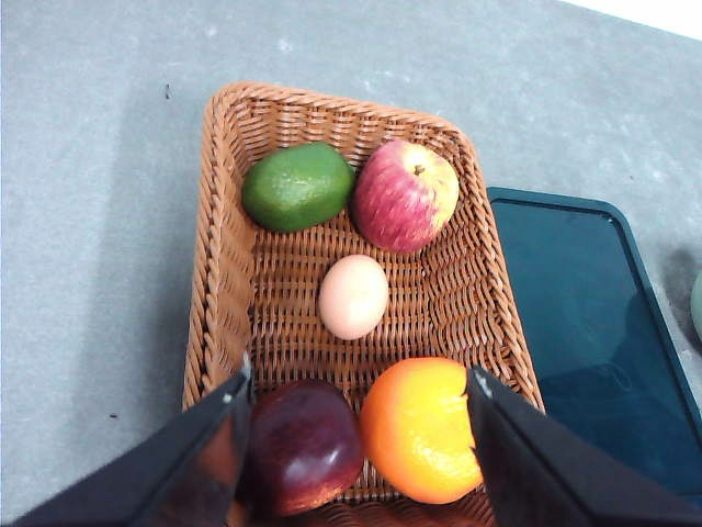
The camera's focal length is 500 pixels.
Q: What width must the gripper clear to close on the apple at pixel 406,197 (meters)?
A: 0.066
Q: How wide does the hand have to open to take the green fruit at pixel 298,187 (meters)?
A: 0.052
Q: How long is the green fruit at pixel 298,187 at its longest point (meters)?
A: 0.078
Q: I'm wondering whether the egg is less wide than 0.06 m. Write 1 for yes and 0 for no.
A: 1
Q: If you stretched a string from the apple at pixel 406,197 straight to the orange at pixel 415,423, how long would it be (meters)?
A: 0.141
